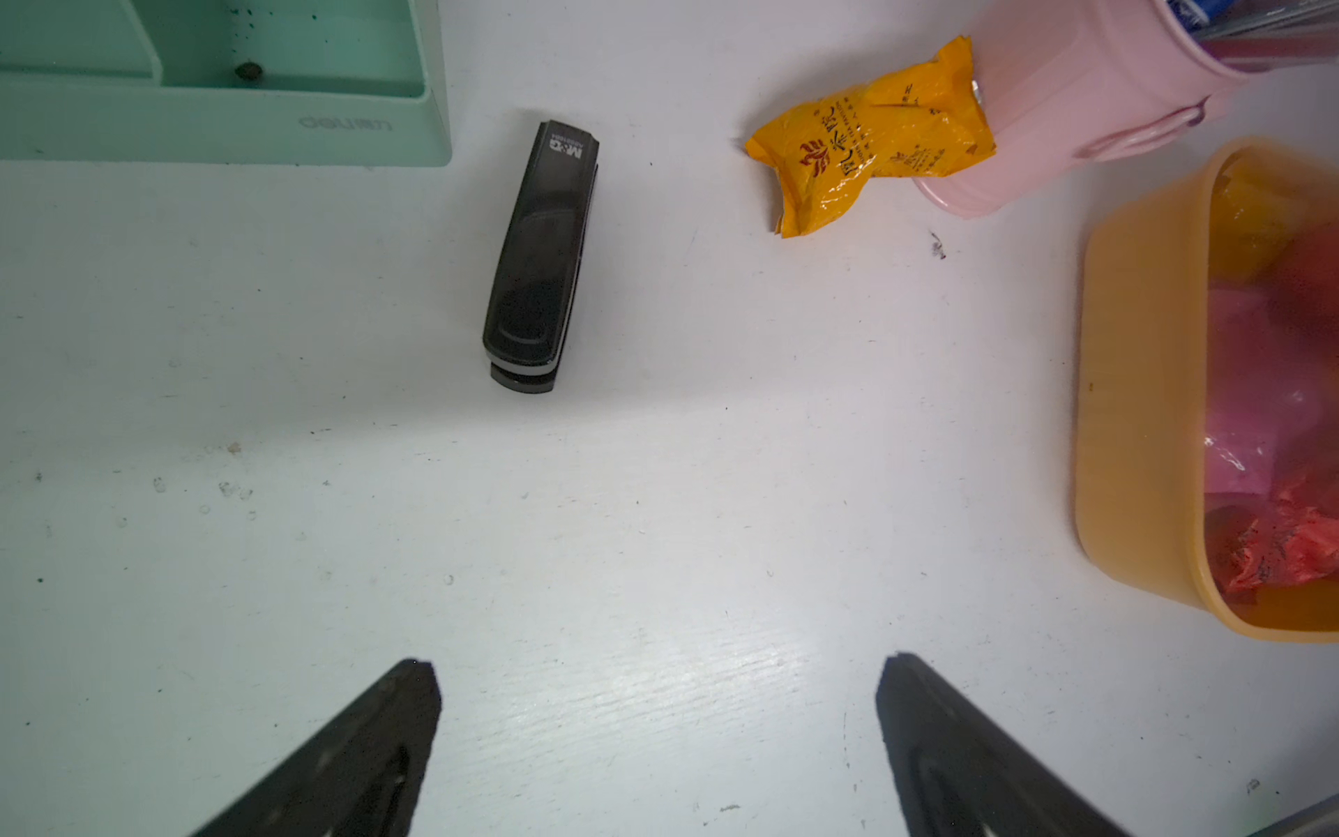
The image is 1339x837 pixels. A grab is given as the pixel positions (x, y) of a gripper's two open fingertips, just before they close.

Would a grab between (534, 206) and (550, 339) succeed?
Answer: No

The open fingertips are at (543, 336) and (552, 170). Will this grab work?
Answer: No

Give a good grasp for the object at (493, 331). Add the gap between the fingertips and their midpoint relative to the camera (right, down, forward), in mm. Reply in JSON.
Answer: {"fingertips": [[485, 243], [601, 277]], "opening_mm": 51, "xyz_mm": [-53, -63, 209]}

